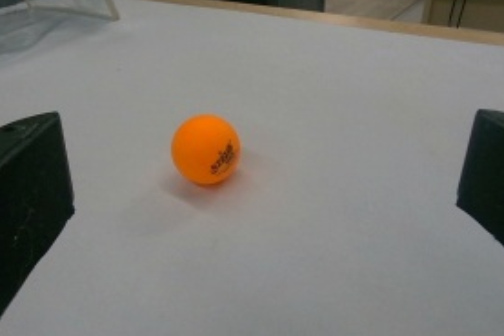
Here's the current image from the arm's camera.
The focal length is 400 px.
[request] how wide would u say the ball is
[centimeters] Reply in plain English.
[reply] Around 3.9 centimeters across.
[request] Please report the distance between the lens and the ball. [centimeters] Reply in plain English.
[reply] About 21.4 centimeters from the camera.
